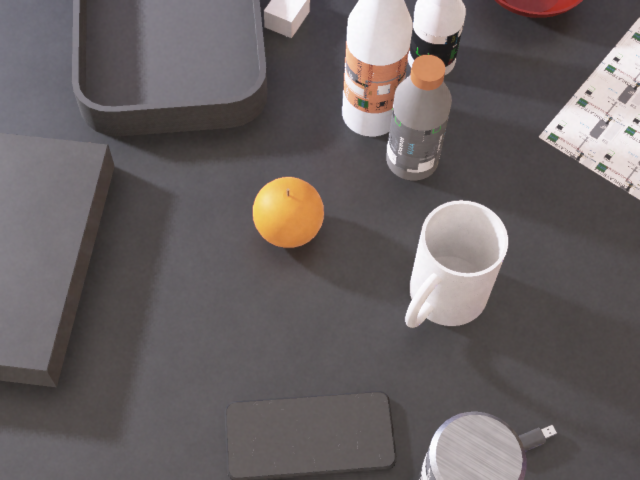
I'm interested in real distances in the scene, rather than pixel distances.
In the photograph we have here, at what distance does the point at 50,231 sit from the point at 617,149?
572 millimetres

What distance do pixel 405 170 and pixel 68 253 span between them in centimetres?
33.5

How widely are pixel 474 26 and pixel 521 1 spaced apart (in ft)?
0.211

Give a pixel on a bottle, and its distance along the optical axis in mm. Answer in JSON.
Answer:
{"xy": [419, 120], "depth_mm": 912}

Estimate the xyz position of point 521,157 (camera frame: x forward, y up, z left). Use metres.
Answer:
(1.017, 0.084, -0.206)

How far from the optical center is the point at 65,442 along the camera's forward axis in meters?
0.864

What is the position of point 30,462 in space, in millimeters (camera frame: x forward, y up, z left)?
(855, -192, 249)

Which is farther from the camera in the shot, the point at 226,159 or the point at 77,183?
the point at 226,159

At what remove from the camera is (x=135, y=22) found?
109.0cm

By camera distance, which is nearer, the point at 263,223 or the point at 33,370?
the point at 33,370

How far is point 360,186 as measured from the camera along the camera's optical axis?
3.269 feet

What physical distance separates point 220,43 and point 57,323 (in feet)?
1.221

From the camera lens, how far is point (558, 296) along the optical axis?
37.04 inches

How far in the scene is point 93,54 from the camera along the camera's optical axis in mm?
1068

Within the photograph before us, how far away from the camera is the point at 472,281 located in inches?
33.23

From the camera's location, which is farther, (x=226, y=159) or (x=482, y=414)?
(x=226, y=159)

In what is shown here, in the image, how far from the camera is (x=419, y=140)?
3.081 feet

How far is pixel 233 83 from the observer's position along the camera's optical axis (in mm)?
1052
